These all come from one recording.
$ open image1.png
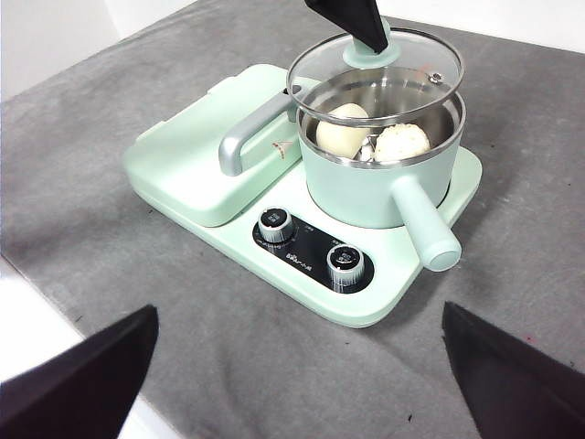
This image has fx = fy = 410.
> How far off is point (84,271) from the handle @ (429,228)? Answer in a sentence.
The handle @ (429,228) and point (84,271) are 39.4 centimeters apart.
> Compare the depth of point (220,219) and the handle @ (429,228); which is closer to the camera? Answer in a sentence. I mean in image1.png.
Between point (220,219) and the handle @ (429,228), the one more in the foreground is the handle @ (429,228).
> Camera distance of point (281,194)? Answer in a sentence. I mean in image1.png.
The distance from the camera to point (281,194) is 45.4 centimeters.
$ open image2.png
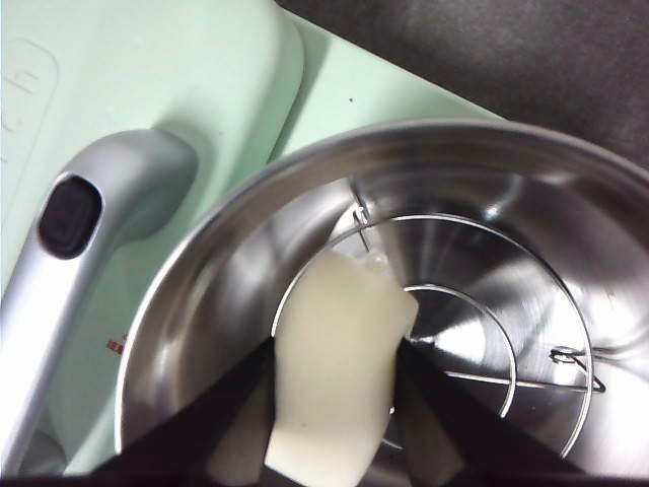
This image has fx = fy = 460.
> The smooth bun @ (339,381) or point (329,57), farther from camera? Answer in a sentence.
In terms of distance to the camera, between the smooth bun @ (339,381) and point (329,57) the larger belongs to point (329,57).
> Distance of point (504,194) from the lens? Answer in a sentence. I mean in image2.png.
Point (504,194) sits 13.4 centimeters from the camera.
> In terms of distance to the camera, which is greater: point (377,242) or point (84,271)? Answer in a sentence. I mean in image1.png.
Of point (377,242) and point (84,271), the more distant from the viewpoint is point (84,271).
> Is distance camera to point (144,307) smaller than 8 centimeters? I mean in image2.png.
no
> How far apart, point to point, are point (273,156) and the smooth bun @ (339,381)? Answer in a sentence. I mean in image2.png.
From point (273,156) to the smooth bun @ (339,381) it is 9.9 centimeters.
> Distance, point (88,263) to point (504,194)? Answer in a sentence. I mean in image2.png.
Measured in 3D, the distance from point (88,263) to point (504,194) is 12.0 centimeters.
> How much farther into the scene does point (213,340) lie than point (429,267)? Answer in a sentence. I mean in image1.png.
Point (213,340) sits deeper in the scene than point (429,267), by 9.6 centimeters.
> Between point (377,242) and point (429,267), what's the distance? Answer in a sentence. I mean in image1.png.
As the crow flies, point (377,242) to point (429,267) is 9.0 centimeters.
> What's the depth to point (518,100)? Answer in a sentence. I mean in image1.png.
Relative to the camera, point (518,100) sits at a depth of 60.6 centimeters.
